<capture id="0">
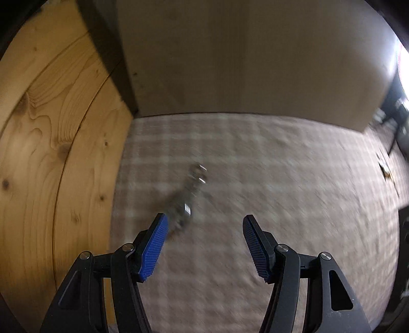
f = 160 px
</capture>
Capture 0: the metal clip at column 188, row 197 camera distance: 27.7 cm
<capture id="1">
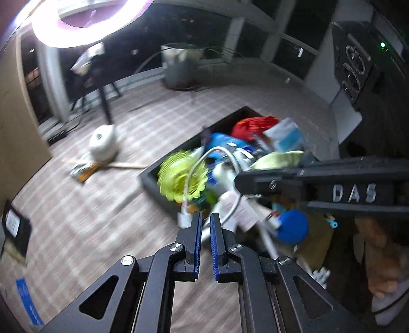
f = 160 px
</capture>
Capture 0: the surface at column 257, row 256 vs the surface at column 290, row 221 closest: the surface at column 257, row 256
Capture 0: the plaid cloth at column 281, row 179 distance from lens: 28.5 cm
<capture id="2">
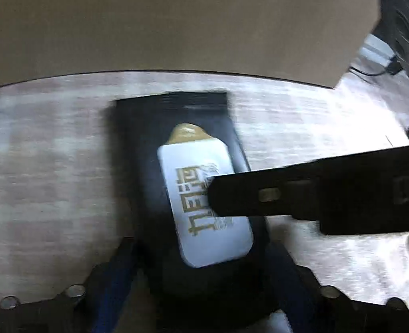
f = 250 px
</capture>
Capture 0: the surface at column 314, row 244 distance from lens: 22.9 cm
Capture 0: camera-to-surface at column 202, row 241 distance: 24.7 cm
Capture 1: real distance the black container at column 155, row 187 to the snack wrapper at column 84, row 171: 16.3 cm
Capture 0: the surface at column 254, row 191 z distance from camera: 27.8 cm
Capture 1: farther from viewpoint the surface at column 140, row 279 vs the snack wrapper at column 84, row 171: the snack wrapper at column 84, row 171
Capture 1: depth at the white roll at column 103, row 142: 24.6 cm
